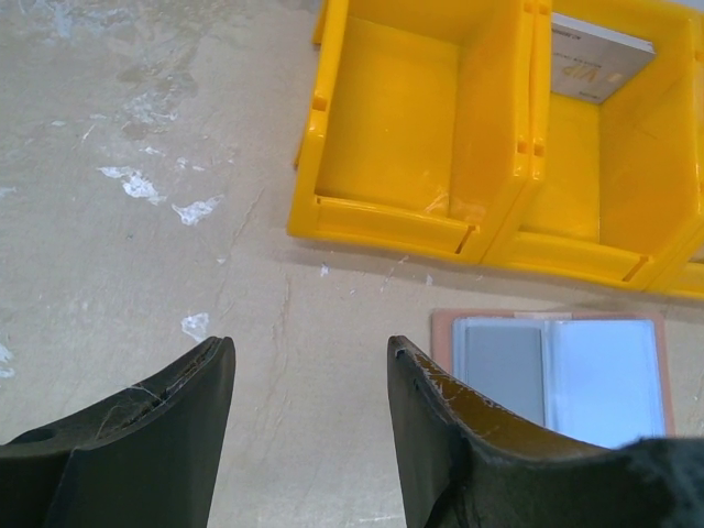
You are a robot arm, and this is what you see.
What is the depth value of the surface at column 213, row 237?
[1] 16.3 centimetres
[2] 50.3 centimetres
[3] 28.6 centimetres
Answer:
[3] 28.6 centimetres
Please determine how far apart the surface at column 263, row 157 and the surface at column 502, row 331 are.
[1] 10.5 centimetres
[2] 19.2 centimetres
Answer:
[2] 19.2 centimetres
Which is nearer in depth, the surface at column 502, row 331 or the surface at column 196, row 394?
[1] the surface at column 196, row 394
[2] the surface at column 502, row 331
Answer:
[1] the surface at column 196, row 394
